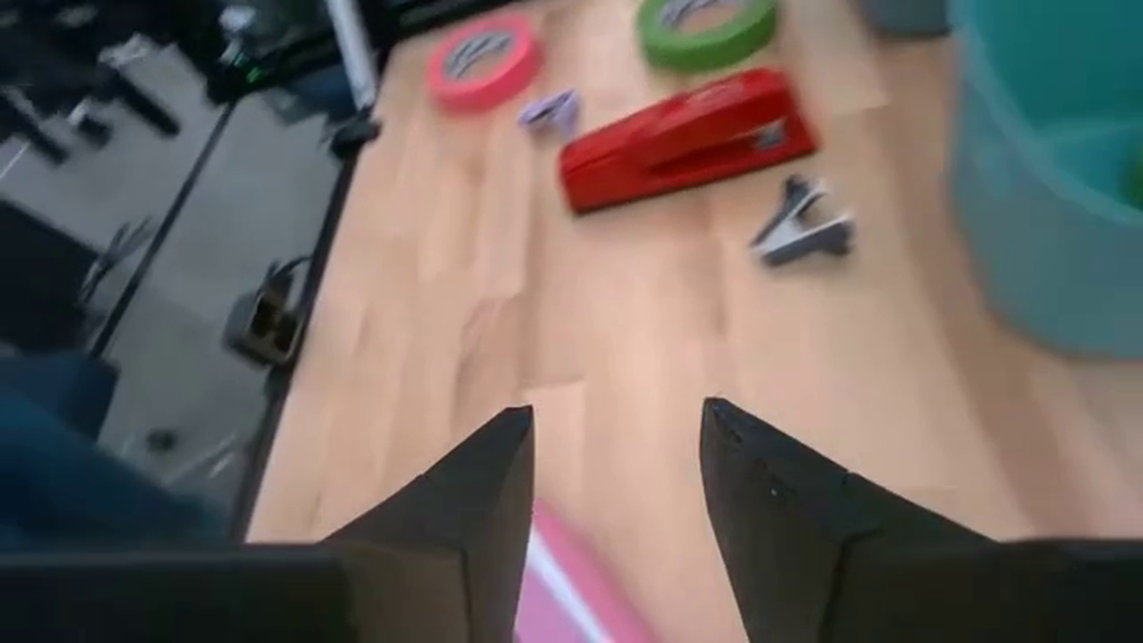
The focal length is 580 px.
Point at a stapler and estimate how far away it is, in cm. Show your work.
Pixel: (724, 131)
Edges: (561, 180), (798, 106)
Size in pixels = √((798 - 561)² + (180 - 106)²) = 248 px
Real size ≈ 16.6 cm
Depth = focal length · real size / size in pixels = 580 · 16.6 / 248 = 38.8 cm
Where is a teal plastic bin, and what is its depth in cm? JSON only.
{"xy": [1049, 116], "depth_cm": 33.7}
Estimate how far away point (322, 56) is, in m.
0.72
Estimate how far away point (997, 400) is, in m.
0.28
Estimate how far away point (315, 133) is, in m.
0.66
